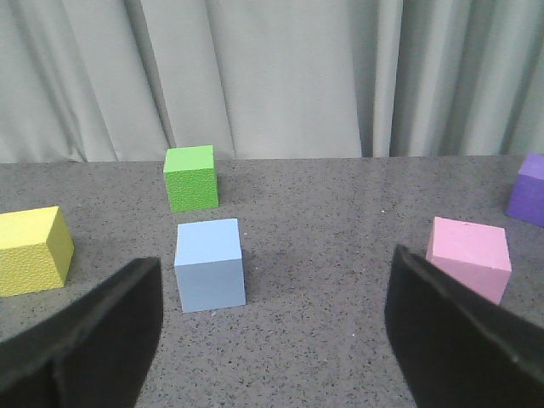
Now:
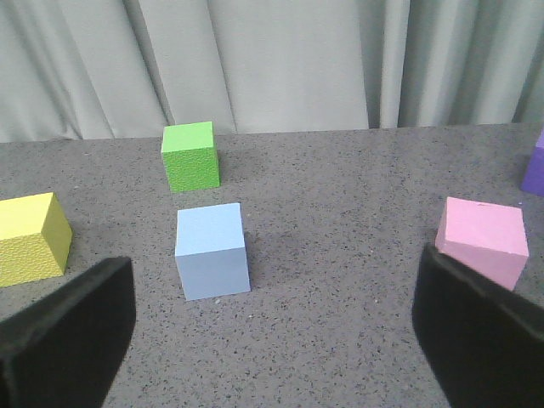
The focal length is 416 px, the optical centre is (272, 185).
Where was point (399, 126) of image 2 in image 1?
[391, 155]
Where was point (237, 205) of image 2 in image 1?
[235, 220]
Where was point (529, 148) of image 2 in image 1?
[513, 177]
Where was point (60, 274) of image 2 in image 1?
[61, 285]
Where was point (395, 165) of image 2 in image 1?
[387, 190]
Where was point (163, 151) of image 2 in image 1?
[165, 171]
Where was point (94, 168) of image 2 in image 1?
[97, 188]
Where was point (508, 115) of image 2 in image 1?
[494, 147]
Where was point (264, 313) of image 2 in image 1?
[259, 325]
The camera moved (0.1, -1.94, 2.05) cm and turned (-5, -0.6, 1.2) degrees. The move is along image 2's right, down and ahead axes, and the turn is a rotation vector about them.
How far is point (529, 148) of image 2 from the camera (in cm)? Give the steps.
Same point in image 1: (513, 177)
Lens distortion: small
Corrected for the turn = (513, 177) rotated by (5, 0.6, -1.2) degrees = (520, 135)
Parallax in y = 135 - 148 = -13 px
Pixels from centre = 135 - 185 = -50 px
Depth = (focal length * move down - pixels from centre * move ahead) / parallax = (416 * (-1.94) - (-50) * 2.05) / (-13) = (-807.04 - (-102.5)) / (-13) = -704.54 / (-13) = 54.2 cm
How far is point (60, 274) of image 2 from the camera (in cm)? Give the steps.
Same point in image 1: (61, 285)
Lens distortion: small
Corrected for the turn = (61, 285) rotated by (5, 0.6, -1.2) degrees = (72, 251)
Parallax in y = 251 - 274 = -23 px
Pixels from centre = 251 - 185 = 66 px
Depth = (focal length * move down - pixels from centre * move ahead) / parallax = (416 * (-1.94) - 66 * 2.05) / (-23) = (-807.04 - 135.3) / (-23) = -942.34 / (-23) = 41.0 cm
